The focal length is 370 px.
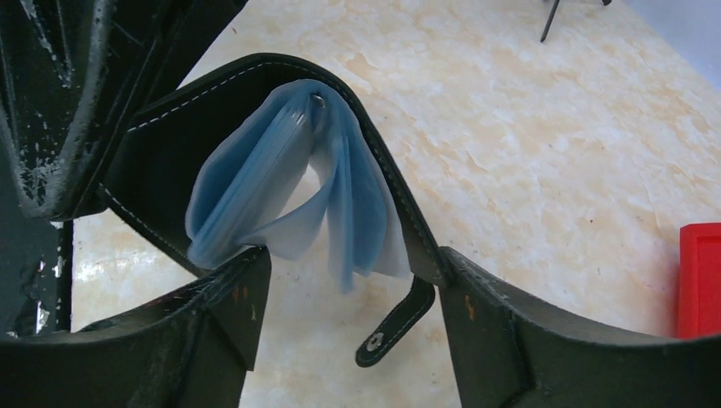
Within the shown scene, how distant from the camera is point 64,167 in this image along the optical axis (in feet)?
0.298

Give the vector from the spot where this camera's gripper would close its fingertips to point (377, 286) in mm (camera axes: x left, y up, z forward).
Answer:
(-15, -34, 104)

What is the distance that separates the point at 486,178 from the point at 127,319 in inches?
11.57

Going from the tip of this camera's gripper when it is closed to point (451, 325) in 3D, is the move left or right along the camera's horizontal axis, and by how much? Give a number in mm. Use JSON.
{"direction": "right", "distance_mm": 36}

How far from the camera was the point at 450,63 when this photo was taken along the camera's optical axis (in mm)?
394

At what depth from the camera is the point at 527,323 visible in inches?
3.02

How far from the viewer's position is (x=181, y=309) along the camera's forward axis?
8.4 cm

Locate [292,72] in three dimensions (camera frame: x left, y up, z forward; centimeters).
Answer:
(1.8, 3.6, 9.9)

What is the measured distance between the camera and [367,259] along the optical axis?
12.5 centimetres

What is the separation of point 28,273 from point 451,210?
0.932 ft

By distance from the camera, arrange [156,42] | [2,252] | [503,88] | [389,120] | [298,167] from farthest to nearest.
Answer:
[503,88] → [389,120] → [2,252] → [298,167] → [156,42]

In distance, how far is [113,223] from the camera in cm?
24.2

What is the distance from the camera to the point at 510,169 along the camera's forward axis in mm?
331

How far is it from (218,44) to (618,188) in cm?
40.3

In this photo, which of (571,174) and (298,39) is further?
(298,39)

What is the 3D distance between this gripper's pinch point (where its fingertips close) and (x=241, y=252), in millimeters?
42

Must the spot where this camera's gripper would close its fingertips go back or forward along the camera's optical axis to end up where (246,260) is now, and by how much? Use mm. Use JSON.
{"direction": "back", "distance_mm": 23}

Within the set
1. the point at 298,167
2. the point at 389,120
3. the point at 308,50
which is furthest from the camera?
the point at 308,50

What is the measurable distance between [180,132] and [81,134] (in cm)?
2.2

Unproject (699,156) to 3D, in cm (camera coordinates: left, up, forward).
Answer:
(-36.5, 5.4, 39.2)

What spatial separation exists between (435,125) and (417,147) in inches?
1.40

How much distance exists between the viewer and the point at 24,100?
93 millimetres

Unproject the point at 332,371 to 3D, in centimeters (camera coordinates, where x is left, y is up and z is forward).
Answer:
(1.7, -9.9, 22.0)

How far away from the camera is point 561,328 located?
0.240ft

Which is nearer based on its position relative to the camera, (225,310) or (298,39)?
(225,310)

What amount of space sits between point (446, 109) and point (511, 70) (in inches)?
4.57

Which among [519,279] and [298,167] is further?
[519,279]
